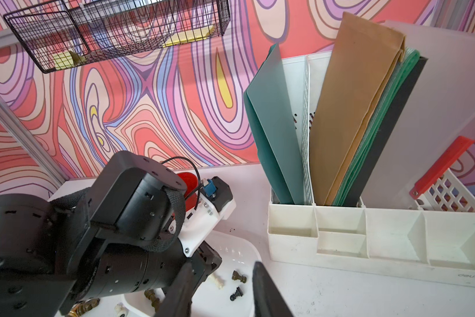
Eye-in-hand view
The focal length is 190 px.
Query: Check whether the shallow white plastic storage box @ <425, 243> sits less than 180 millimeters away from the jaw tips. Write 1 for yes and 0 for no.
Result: 0
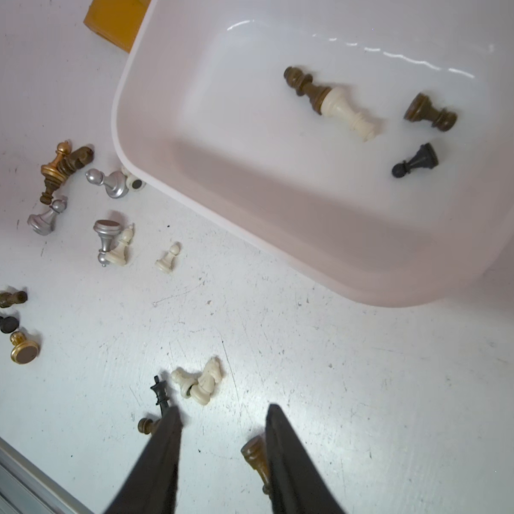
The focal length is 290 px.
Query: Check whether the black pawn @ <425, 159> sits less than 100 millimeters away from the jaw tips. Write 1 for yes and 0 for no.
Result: 0
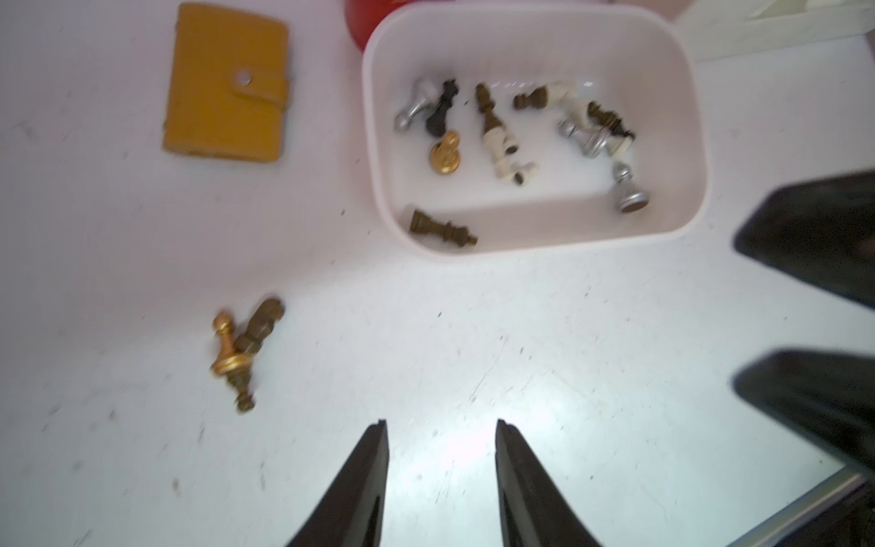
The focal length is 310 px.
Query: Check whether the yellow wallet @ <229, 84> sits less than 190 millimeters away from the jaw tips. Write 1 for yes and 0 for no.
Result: 0
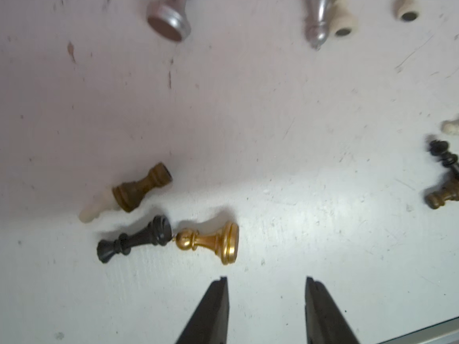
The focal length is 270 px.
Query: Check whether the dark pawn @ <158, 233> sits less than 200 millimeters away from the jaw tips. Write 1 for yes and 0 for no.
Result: 1
